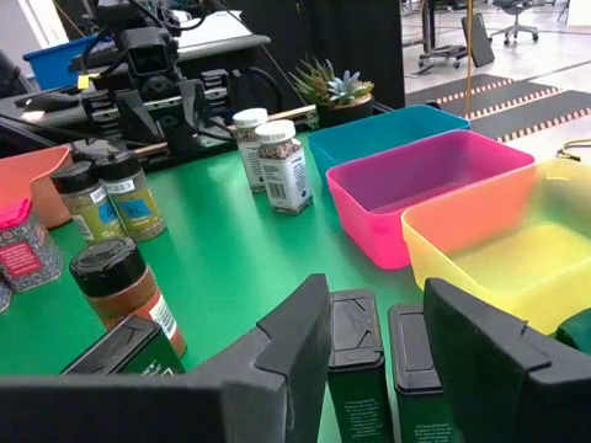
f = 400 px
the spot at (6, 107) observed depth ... 1.253 meters.
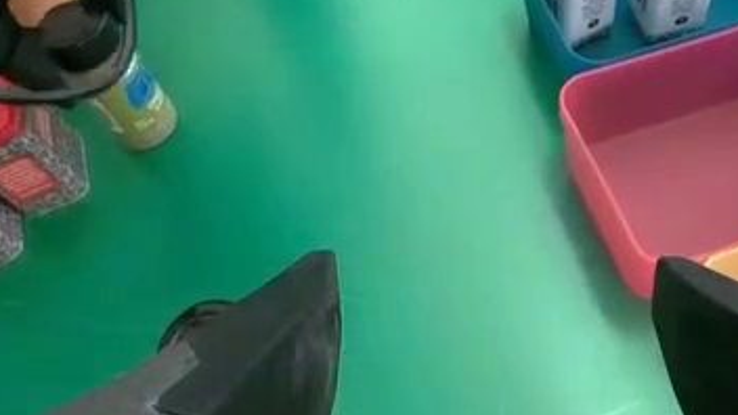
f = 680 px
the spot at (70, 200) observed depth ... 0.489 meters.
